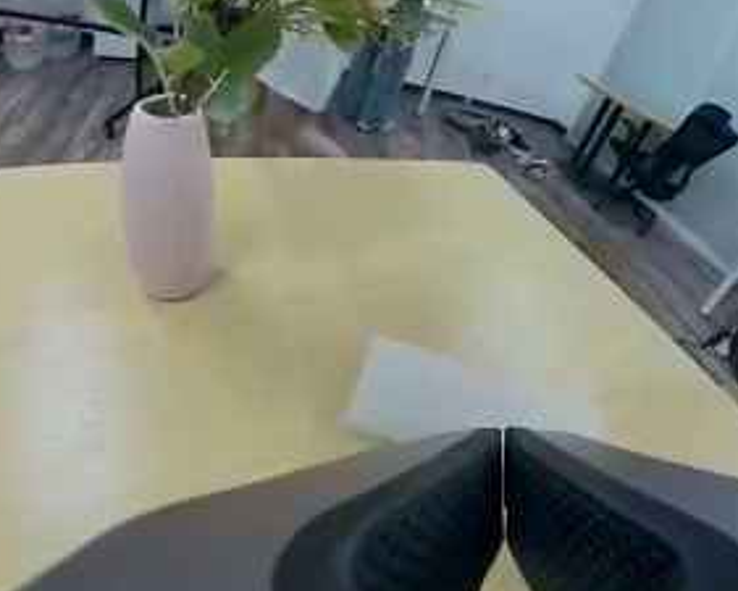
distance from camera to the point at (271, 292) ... 12.4 inches.
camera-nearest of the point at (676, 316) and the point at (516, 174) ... The point at (676, 316).
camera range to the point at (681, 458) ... 10.1 inches.
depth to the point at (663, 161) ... 78.2 inches.
